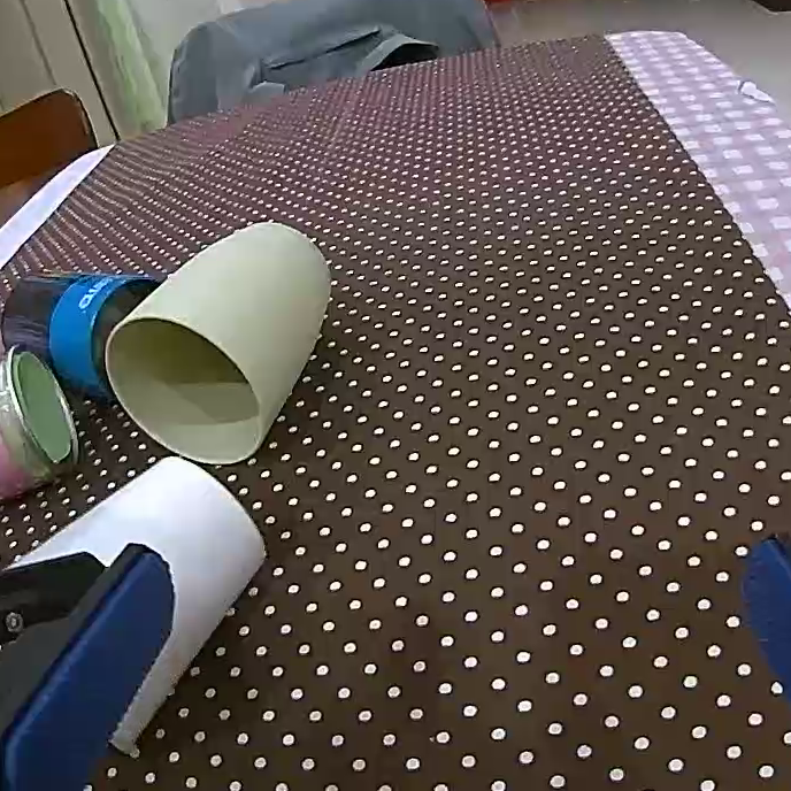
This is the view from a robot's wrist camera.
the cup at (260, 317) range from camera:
11 in
